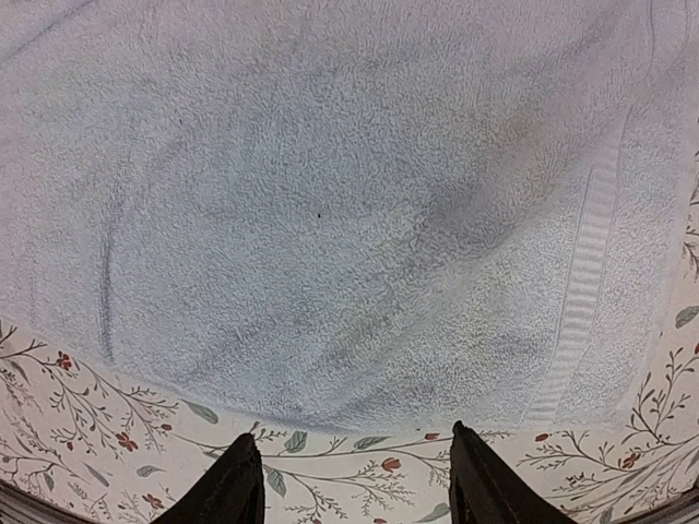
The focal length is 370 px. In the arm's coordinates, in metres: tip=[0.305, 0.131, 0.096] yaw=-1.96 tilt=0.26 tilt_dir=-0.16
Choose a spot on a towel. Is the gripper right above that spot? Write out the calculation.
Towel: at (391, 217)
Going straight down, the gripper lands at: (365, 331)
Offset right in the picture: about 0.013 m
Offset up in the picture: about 0.055 m
Picture right, in the arm's axes = (cos(yaw), sin(yaw)) = (cos(-1.96), sin(-1.96)) = (-0.379, -0.925)
Picture up, in the arm's axes = (-sin(yaw), cos(yaw)) = (0.925, -0.379)
Move = offset right * picture right + offset up * picture up = 0.013 * (-0.379, -0.925) + 0.055 * (0.925, -0.379) = (0.046, -0.033) m
New position = tip + move = (0.305, 0.131) + (0.046, -0.033) = (0.351, 0.098) m
Distance to move = sqrt(0.046^2 + (-0.033)^2) = 0.057 m
Lined up (within 0.02 m)? 0.057 >= 0.02, so no
